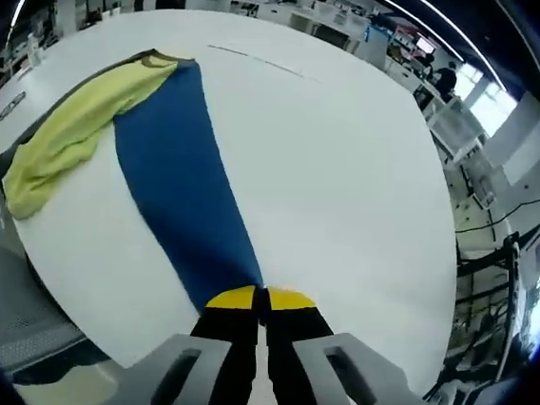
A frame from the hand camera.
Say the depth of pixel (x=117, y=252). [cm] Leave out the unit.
14.4
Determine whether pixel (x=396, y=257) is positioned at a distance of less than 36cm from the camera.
yep
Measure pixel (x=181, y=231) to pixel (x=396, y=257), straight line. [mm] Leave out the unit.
257
